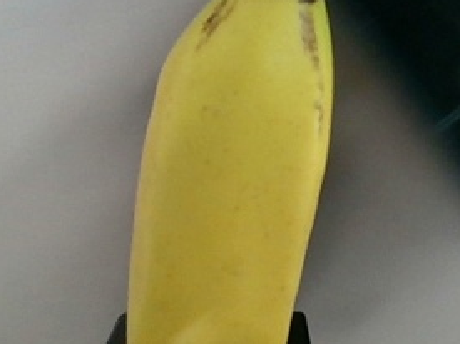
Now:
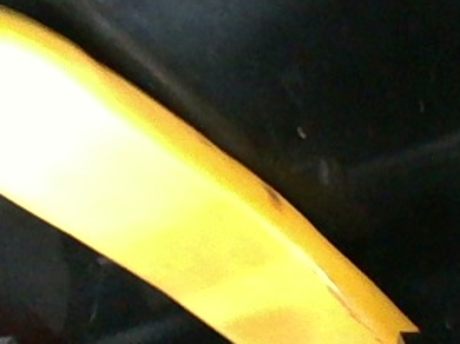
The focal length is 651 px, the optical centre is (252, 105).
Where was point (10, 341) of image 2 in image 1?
on the gripper
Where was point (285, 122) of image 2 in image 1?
out of view
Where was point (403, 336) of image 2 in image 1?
on the gripper
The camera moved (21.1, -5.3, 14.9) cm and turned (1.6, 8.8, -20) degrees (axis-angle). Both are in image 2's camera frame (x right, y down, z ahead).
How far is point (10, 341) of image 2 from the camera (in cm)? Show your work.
Match in image 1: it moves with the camera, so can't triangulate
Depth ≈ 14.6 cm
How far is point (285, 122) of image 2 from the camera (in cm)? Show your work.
Match in image 1: out of view, so can't triangulate
Depth ≈ 19.8 cm
